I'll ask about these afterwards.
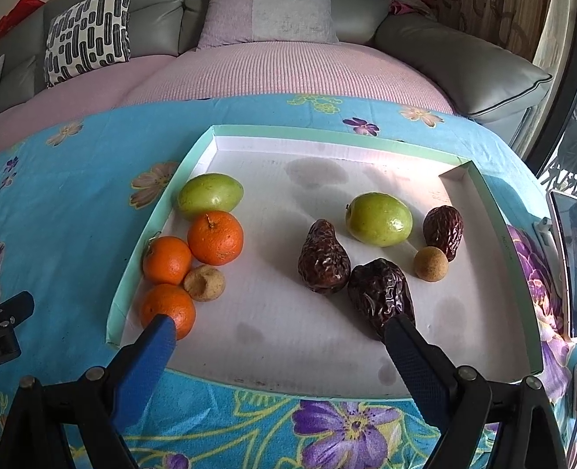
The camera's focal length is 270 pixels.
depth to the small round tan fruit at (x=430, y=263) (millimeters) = 172
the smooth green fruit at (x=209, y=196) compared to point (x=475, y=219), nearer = smooth green fruit at (x=209, y=196)
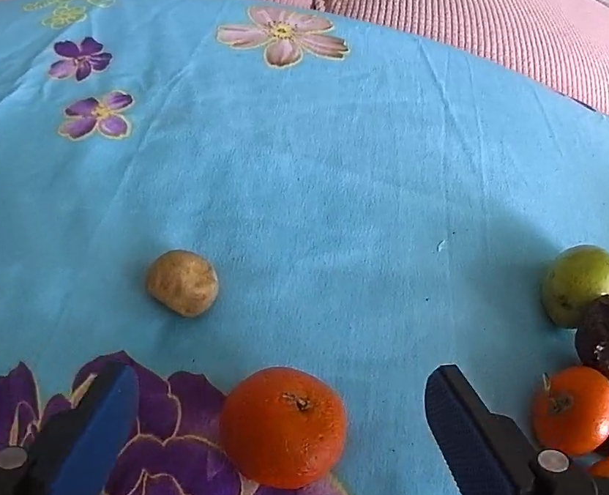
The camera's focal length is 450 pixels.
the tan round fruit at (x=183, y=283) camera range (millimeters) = 152
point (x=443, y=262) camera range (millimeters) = 197
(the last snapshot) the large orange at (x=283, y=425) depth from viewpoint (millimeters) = 119
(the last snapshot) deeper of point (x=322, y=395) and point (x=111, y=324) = point (x=111, y=324)
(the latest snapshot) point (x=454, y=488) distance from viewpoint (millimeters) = 137
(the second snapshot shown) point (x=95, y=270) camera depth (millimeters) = 163
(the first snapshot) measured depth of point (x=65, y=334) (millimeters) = 143
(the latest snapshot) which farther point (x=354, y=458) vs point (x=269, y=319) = point (x=269, y=319)
